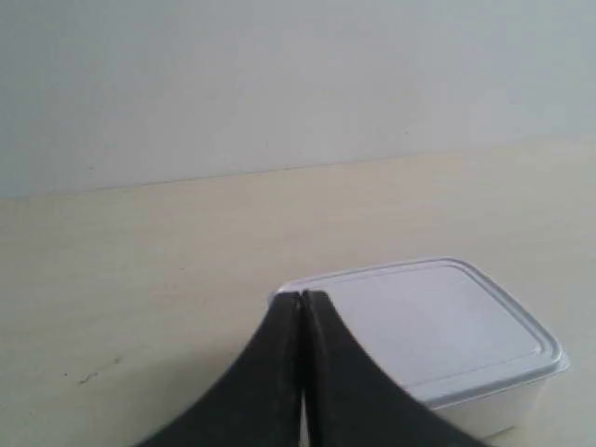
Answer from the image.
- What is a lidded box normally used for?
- Storing things
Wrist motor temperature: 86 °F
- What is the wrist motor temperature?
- The wrist motor temperature is 86 °F.
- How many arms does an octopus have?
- Eight
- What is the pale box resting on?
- The pale box is on a light wood-toned surface.
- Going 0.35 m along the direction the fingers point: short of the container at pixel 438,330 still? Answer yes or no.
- no
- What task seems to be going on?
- Reaching toward or handling a lidded box
